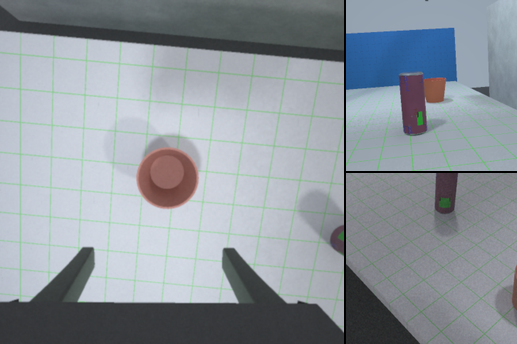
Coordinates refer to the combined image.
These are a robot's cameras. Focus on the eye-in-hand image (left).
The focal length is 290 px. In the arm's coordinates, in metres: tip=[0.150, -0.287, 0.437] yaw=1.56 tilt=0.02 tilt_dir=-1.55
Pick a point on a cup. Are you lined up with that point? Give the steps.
Cup: at (167, 177)
Going straight down, the gripper lands at: (163, 170)
Offset right in the image ≈ 0.008 m
Offset up in the image ≈ -0.013 m
Image right, in the arm's axes = (cos(yaw), sin(yaw)) = (cos(1.56), sin(1.56)) = (0.011, 1.000)
Image up, in the arm's axes = (-sin(yaw), cos(yaw)) = (-1.000, 0.011)
Move = offset right × image right + offset up × image up = 0.008 × (0.011, 1.000) + (-0.013) × (-1.000, 0.011) = (0.013, 0.008) m
New position = tip + move = (0.150, -0.287) + (0.013, 0.008) = (0.163, -0.279) m
Length of the move = √(0.013² + 0.008²) = 0.015 m
Lined up (within 0.02 m)? 0.015 < 0.02, so yes
